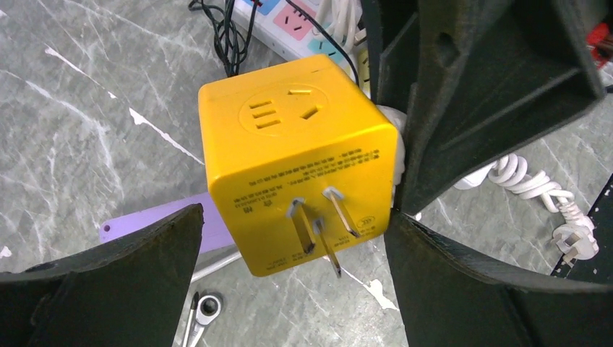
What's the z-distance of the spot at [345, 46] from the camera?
Around 27.4 cm.
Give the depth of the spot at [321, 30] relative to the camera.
Around 25.4 cm.
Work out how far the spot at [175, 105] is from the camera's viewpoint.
Around 31.6 cm.
